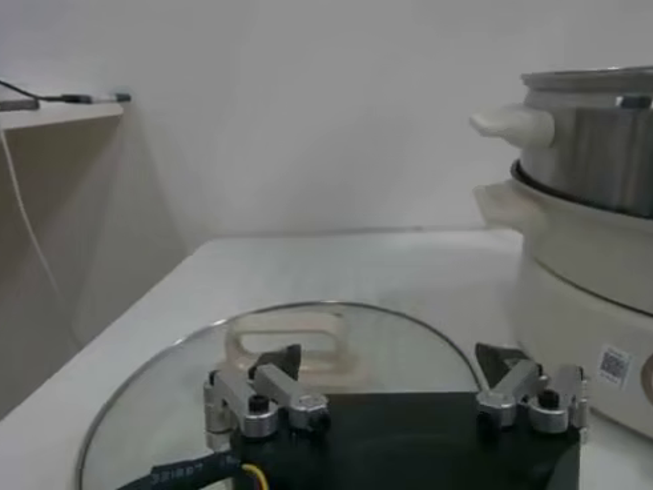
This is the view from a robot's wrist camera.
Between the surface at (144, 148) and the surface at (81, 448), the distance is 480 millimeters.
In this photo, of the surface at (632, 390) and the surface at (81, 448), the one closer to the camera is the surface at (632, 390).
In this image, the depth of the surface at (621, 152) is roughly 221 millimeters.
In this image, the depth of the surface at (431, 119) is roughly 598 millimeters.
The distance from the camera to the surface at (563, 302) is 282 millimeters.
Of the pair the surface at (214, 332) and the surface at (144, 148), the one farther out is the surface at (144, 148).
